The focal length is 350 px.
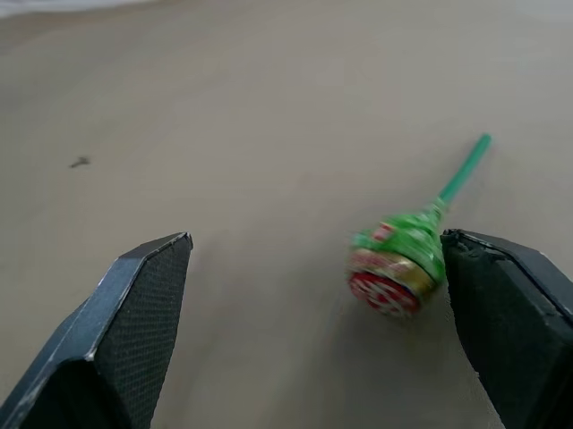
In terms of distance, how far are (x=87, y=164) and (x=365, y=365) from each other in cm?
13.5

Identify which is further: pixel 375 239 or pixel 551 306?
pixel 375 239

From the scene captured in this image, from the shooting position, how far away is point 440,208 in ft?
0.36

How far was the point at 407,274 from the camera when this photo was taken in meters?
0.08

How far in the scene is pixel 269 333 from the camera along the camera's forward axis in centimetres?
9.3

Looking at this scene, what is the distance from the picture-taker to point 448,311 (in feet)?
0.30

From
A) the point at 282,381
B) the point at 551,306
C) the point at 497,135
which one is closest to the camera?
the point at 551,306

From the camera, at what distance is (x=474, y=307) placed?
7.7cm

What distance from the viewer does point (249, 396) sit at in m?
0.08

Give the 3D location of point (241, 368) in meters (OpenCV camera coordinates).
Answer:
(-0.010, 0.038, 0.087)

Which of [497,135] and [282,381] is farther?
[497,135]

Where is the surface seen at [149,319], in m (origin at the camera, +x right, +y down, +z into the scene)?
(-0.027, 0.021, 0.071)

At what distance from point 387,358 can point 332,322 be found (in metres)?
0.02

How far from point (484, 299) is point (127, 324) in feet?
0.23

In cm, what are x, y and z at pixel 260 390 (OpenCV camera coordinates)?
(-0.5, 4.2, 8.4)

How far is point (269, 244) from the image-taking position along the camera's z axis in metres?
0.11

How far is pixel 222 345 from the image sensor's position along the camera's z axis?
9.1cm

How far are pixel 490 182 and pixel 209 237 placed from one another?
9.3 centimetres

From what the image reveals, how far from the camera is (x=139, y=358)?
0.07 meters

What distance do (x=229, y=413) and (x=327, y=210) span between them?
0.07 meters

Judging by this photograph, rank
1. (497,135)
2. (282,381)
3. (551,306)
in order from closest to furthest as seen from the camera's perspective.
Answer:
(551,306) < (282,381) < (497,135)

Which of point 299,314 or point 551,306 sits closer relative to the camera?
point 551,306
